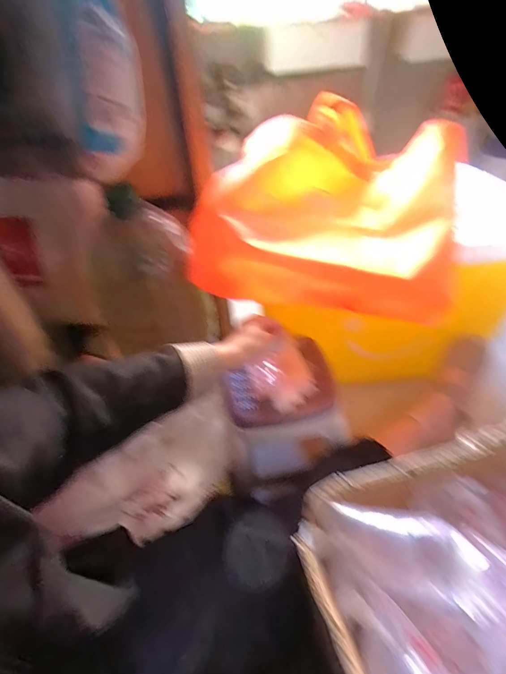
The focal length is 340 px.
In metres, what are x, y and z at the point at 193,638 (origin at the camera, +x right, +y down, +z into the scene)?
(-0.064, 0.325, 0.363)

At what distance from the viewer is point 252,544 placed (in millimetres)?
421

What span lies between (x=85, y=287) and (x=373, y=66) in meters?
1.542

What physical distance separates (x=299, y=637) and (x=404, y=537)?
11.05 inches

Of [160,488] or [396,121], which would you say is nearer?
[160,488]

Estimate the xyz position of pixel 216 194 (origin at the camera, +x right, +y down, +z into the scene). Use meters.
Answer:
(-0.064, -0.251, 0.590)

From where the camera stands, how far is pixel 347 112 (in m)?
0.701

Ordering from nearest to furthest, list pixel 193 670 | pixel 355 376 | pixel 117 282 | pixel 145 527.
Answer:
pixel 193 670 < pixel 145 527 < pixel 117 282 < pixel 355 376

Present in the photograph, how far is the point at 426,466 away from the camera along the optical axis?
12.72 inches

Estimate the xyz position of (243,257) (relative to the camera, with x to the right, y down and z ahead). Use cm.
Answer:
(-1.6, -14.2, 59.7)

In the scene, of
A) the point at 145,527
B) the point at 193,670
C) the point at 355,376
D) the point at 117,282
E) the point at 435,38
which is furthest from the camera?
the point at 435,38

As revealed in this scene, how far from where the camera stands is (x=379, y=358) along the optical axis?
845 mm

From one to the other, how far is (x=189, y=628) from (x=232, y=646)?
0.055m

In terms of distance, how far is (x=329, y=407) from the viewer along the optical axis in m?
0.606

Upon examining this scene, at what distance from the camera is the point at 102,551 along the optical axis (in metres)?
0.443

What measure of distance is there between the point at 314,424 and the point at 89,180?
1.861 feet

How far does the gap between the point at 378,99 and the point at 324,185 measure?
4.436ft

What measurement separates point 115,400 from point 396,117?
204.3 centimetres

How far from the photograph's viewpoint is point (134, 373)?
39.6 cm

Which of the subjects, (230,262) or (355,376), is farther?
(355,376)

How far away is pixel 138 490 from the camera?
49.5cm

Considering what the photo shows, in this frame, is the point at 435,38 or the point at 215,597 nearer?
the point at 215,597

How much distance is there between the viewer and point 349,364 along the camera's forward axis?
2.896 feet
